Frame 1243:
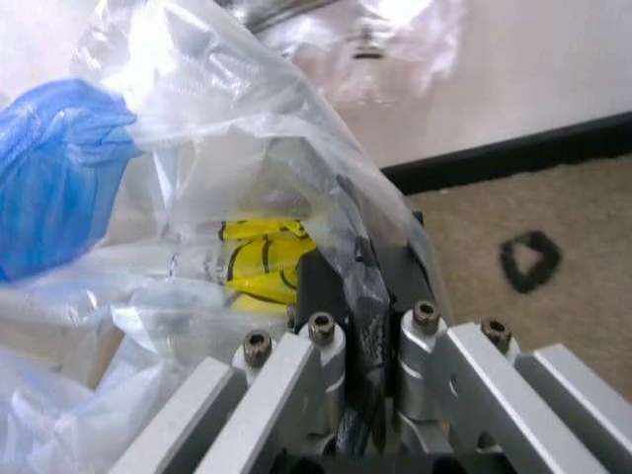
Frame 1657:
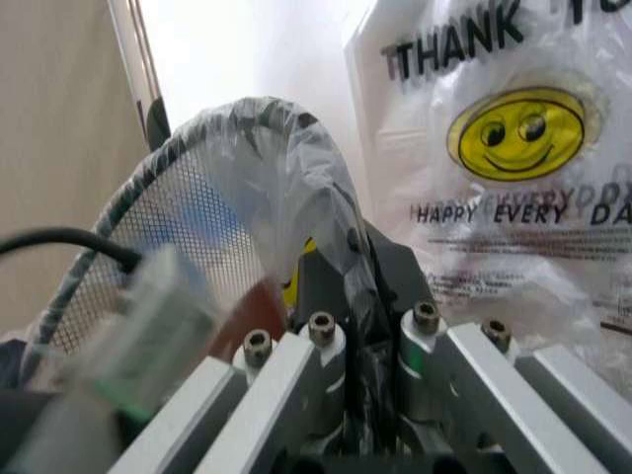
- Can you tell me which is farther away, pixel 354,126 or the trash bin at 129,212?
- pixel 354,126
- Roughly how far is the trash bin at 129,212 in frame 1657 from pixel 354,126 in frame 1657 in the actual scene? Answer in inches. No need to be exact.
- 14in
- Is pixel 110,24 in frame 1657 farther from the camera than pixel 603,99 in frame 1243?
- yes
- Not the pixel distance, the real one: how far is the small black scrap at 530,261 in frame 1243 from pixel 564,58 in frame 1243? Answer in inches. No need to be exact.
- 7in
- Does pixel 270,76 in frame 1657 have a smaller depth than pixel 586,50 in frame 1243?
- no
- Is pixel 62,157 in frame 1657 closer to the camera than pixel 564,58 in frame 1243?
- no
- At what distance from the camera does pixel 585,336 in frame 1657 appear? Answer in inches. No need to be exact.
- 12in
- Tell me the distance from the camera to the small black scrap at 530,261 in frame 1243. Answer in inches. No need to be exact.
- 16in
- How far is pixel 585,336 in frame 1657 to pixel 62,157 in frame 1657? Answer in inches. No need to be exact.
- 91in
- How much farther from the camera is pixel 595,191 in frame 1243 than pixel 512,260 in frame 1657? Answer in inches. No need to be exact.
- 3in
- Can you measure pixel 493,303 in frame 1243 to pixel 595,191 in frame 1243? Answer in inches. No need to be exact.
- 7in
